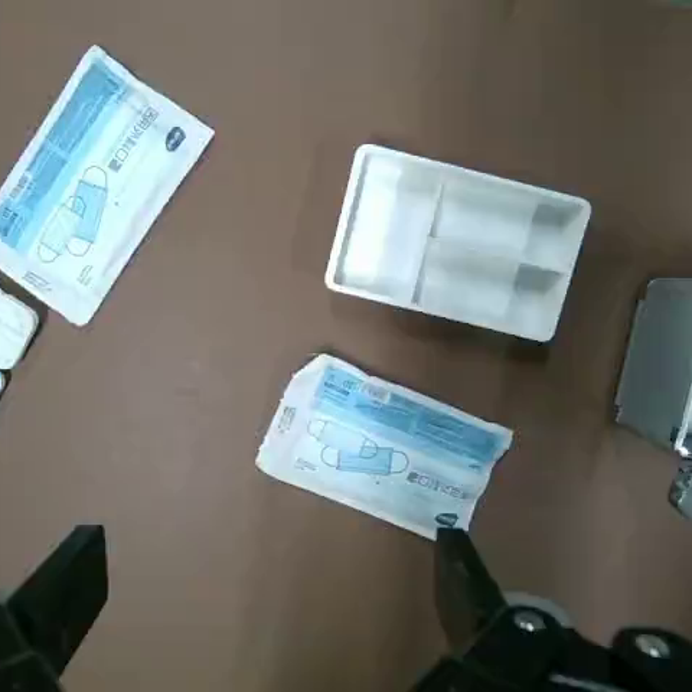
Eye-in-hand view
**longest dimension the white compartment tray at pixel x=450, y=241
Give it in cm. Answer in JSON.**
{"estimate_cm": 23.7}

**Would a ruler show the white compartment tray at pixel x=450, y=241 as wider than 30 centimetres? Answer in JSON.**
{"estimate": false}

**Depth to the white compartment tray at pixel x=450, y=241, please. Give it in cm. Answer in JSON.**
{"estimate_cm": 57.0}

